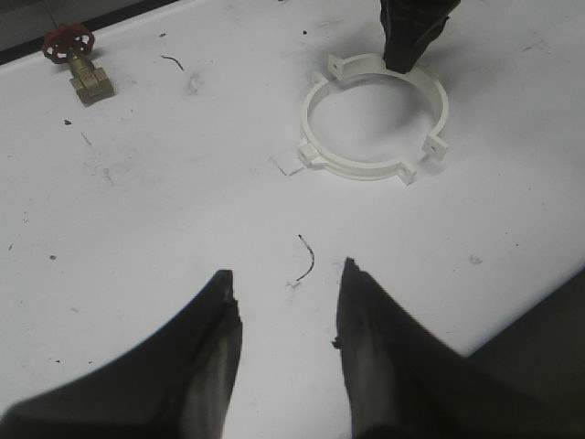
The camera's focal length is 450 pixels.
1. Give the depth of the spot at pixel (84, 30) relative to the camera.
44.9cm
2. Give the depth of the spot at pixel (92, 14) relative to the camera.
50.7cm
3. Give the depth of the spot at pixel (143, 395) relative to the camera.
6.5cm
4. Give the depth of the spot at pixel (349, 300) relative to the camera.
11.0cm
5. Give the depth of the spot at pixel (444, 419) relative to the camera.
6.2cm
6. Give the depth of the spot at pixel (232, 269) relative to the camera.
37.0cm
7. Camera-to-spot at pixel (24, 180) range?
41.0cm
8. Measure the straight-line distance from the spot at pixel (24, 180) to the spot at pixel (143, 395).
41.3cm
